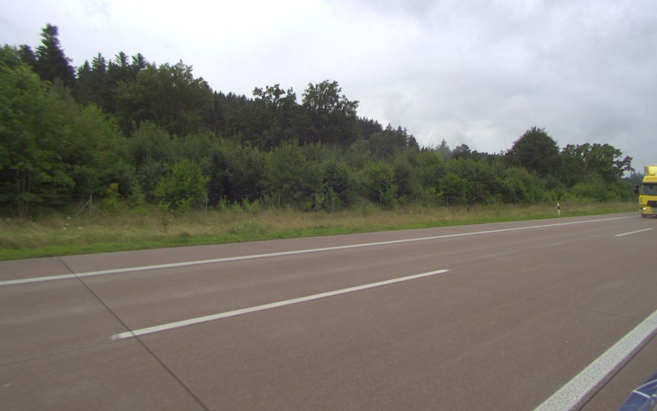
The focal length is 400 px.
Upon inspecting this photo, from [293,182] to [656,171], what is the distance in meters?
28.3

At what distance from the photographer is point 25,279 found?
22.4ft

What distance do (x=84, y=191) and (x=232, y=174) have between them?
1300cm

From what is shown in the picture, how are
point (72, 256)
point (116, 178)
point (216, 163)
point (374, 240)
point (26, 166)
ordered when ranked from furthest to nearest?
point (216, 163) > point (116, 178) > point (26, 166) > point (374, 240) > point (72, 256)

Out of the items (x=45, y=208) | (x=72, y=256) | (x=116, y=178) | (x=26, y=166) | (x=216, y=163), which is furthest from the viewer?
(x=216, y=163)

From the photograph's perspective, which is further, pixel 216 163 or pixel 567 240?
pixel 216 163

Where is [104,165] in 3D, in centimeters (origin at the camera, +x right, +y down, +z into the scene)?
(-1417, -247, 2501)

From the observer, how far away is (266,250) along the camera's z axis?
415 inches

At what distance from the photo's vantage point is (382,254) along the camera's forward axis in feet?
33.1

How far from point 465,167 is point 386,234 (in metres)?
37.0

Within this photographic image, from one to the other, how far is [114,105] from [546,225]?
236 ft

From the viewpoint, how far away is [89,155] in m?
23.8

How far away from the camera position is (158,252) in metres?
10.2

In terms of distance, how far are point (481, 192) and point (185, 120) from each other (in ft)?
140

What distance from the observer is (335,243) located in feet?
39.4

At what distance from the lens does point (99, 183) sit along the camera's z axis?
76.6 feet

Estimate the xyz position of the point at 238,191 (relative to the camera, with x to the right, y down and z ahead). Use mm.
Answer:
(-8051, -1269, 35721)

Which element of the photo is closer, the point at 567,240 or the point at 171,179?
the point at 567,240

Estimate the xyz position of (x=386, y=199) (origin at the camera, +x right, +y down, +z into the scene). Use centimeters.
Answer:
(562, -57, 3850)

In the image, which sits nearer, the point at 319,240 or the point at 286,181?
the point at 319,240

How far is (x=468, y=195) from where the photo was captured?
47.0m

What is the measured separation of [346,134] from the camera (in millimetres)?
72620

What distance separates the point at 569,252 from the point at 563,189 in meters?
76.6
